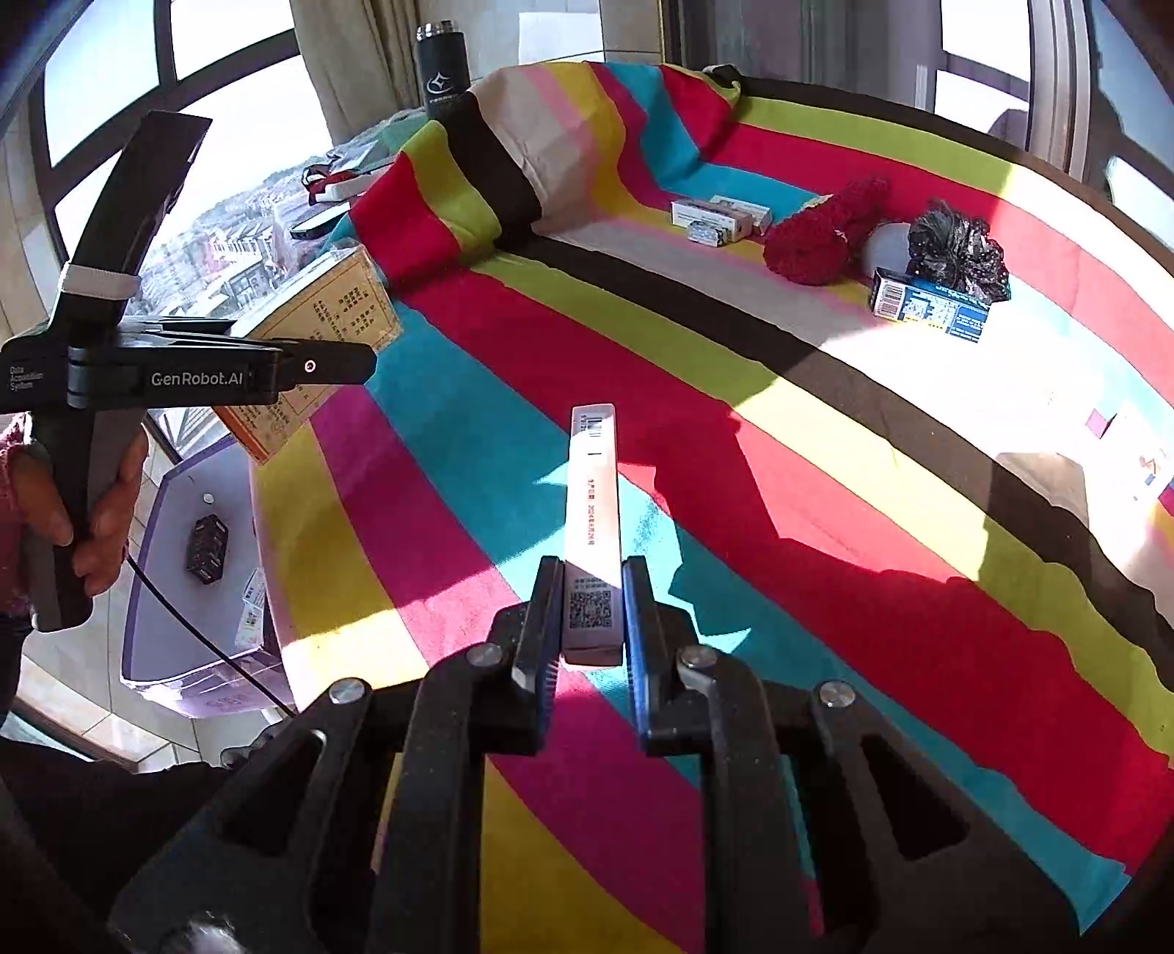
In camera coordinates, the slim white carton has a depth of 128 mm.
The width across the slim white carton works out to 16 mm.
